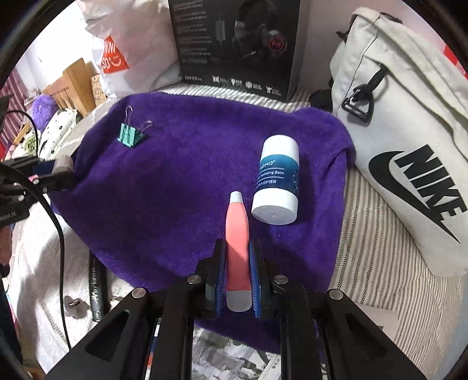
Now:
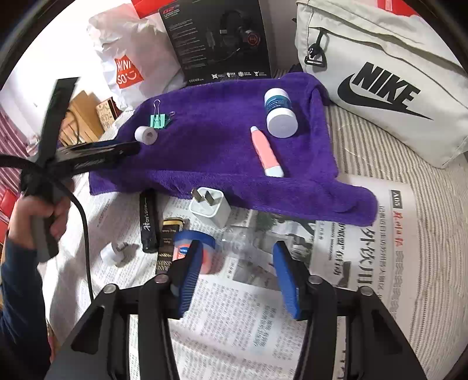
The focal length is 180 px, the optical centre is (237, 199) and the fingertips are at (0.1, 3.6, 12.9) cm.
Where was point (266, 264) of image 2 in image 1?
[210, 375]
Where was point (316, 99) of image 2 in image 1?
[340, 173]
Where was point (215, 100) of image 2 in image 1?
[204, 121]
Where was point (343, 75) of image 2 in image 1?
[387, 146]
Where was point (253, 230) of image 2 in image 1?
[203, 344]
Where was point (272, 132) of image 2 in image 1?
[256, 216]
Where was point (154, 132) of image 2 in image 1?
[119, 153]
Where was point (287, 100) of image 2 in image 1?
[291, 166]
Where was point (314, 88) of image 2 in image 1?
[341, 151]
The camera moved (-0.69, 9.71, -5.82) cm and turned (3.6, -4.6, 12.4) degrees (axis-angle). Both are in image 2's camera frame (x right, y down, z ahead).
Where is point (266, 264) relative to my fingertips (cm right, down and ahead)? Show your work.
Same point in image 1: (210, 375)
Lens distortion: too large to triangulate
Depth by eye ≈ 14.1 cm
Right of the camera ≈ 2.4 cm
Down from the camera ≈ 5.4 cm
From the fingertips = (right, down, depth) − fingertips = (2.4, 5.4, 14.1) − (0.1, 3.6, 12.9) = (2.3, 1.8, 1.2) cm
Between the fingers? no
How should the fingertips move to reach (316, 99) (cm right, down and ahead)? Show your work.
Same point in image 1: (340, 173)
Lens distortion: too large to triangulate
Depth by eye ≈ 19.4 cm
Right of the camera ≈ 10.4 cm
Down from the camera ≈ -13.2 cm
From the fingertips = (right, down, depth) − fingertips = (10.4, -13.2, 19.4) − (0.1, 3.6, 12.9) = (10.3, -16.8, 6.5) cm
Between the fingers? no
